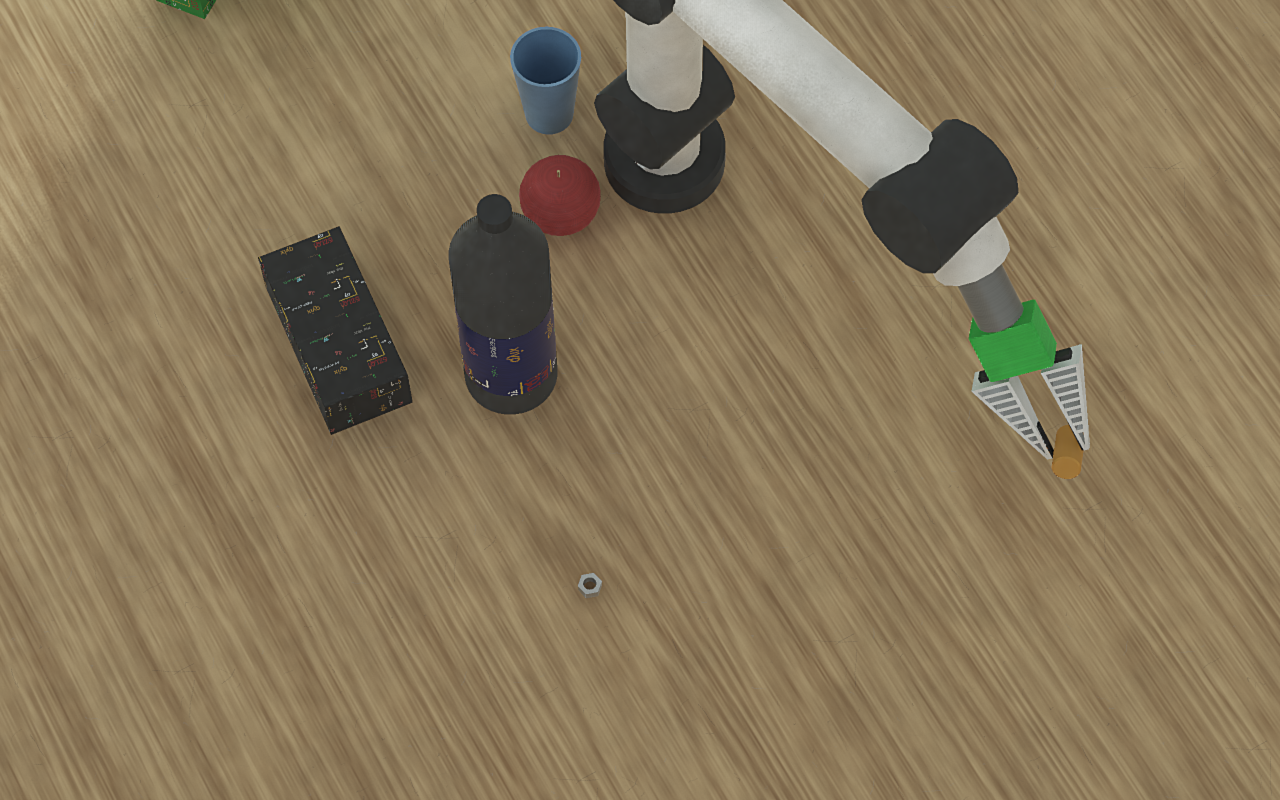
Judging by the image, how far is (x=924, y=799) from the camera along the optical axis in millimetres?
2569

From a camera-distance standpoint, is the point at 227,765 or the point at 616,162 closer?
the point at 227,765

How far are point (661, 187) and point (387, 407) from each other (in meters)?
0.340

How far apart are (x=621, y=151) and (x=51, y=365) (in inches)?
22.85

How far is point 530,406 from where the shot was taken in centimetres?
273.0

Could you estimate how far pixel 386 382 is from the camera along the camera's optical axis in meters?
2.684

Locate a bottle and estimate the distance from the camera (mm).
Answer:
[504, 308], 2544 mm

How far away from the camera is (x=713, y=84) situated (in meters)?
2.722

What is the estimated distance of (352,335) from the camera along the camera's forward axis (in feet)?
8.875

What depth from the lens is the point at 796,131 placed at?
286.8cm

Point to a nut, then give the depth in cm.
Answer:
(589, 579), 265.6 cm

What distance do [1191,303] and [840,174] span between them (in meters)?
0.360

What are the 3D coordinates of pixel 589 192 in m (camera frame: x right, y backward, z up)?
(-0.048, -2.771, 0.197)

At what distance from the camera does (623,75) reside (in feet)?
8.950

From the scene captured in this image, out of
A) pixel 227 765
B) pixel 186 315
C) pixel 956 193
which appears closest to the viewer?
pixel 956 193

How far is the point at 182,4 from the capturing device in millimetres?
2922

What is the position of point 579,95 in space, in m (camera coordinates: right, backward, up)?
(-0.060, -2.888, 0.301)

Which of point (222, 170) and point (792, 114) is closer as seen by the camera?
point (792, 114)

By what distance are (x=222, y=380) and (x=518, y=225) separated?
1.323ft
